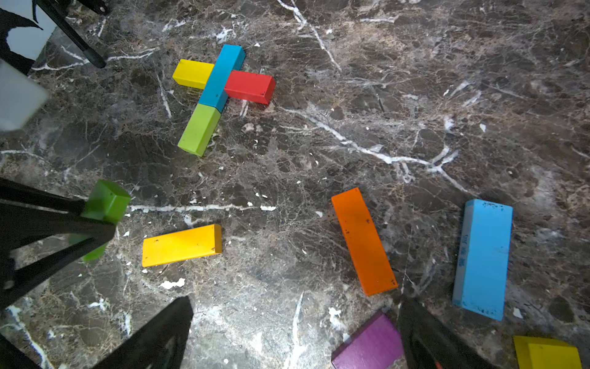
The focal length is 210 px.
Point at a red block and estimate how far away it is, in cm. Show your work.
Pixel: (246, 86)
Edge pixels: (226, 82), (273, 91)
Size in pixels = √((273 - 226)² + (91 - 82)²) = 48 px
Real size ≈ 6.4 cm
Distance from the camera = focal length · real size / size in pixels = 210 · 6.4 / 48 = 28.0 cm
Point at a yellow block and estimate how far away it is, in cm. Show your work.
Pixel: (197, 242)
Edge pixels: (143, 254), (221, 237)
Size in pixels = √((221 - 143)² + (254 - 237)²) = 80 px
Real size ≈ 9.3 cm
Distance from the camera = focal length · real size / size in pixels = 210 · 9.3 / 80 = 24.4 cm
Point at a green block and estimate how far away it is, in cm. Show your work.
Pixel: (203, 121)
Edge pixels: (189, 152), (210, 106)
Size in pixels = √((210 - 189)² + (152 - 106)²) = 51 px
Real size ≈ 6.1 cm
Distance from the camera = focal length · real size / size in pixels = 210 · 6.1 / 51 = 25.1 cm
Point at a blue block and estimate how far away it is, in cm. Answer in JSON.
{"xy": [482, 264], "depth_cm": 16.8}
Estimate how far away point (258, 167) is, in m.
0.248
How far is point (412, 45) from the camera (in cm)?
24.5
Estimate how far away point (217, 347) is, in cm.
20.8
